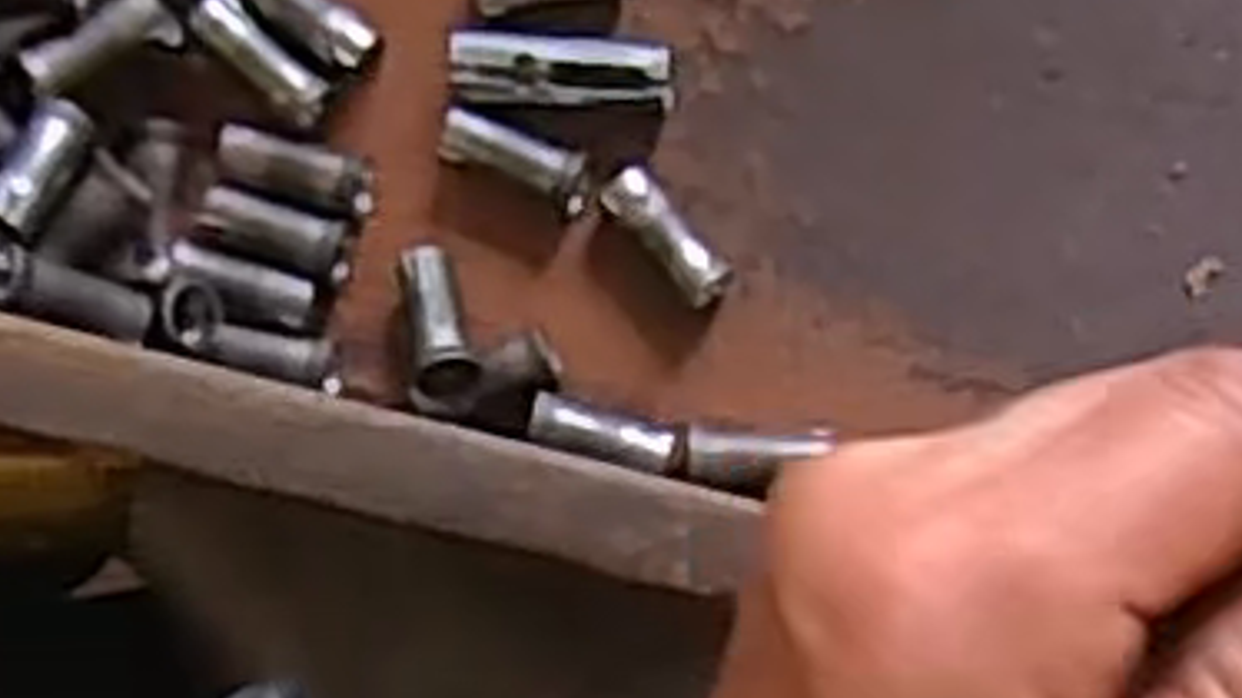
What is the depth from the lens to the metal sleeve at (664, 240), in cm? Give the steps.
Opposite edges: (608, 179), (720, 306)
Actual span parallel to the image plane ≈ 2.9 cm
Span in the image = sqrt((720 - 608)^2 + (306 - 179)^2) = 169 px
Focal length ≈ 2090 px
Depth = focal length * actual span / span in the image = 2090 * 2.9 / 169 = 35.9 cm
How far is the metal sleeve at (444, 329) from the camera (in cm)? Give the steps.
Opposite edges: (421, 244), (452, 414)
Actual span parallel to the image plane ≈ 2.9 cm
Span in the image = sqrt((452 - 421)^2 + (414 - 244)^2) = 173 px
Depth = focal length * actual span / span in the image = 2090 * 2.9 / 173 = 35.0 cm
